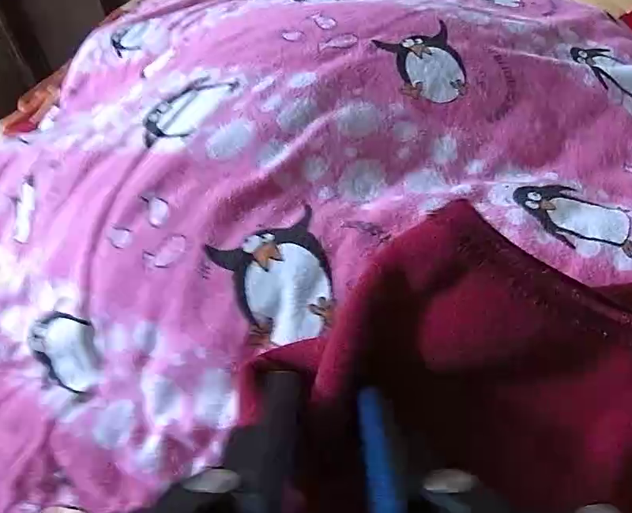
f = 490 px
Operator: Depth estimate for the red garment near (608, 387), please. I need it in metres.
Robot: Somewhere near 0.108 m.
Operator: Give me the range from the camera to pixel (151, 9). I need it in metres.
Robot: Pixel (151, 9) sits about 0.424 m away.
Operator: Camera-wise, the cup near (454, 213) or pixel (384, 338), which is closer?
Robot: I can't tell, because I don't see any cup.
